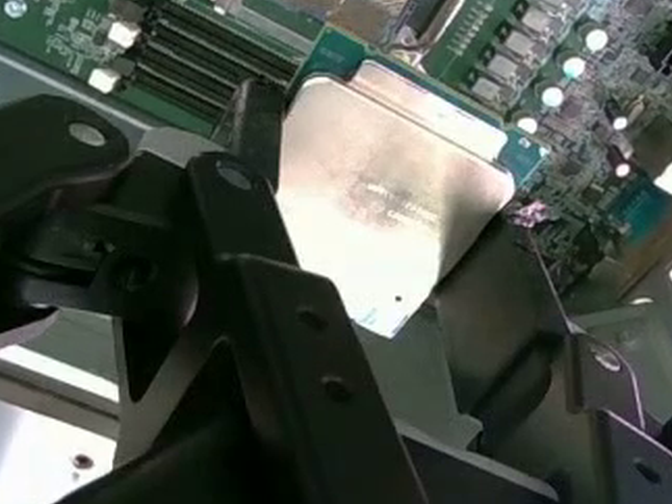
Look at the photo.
The direct distance between point column 631, row 261 and the cpu at pixel column 398, row 211 works out to 22 cm.
The photo places the cpu at pixel column 398, row 211 at a depth of 15 cm.
Between point column 219, row 419 and point column 662, row 438, the distance is 7 cm.
Relative to the camera, point column 662, row 438 sits at a depth of 11 cm.
The real-world distance between point column 44, row 146 and point column 460, row 284 is approximately 8 cm.
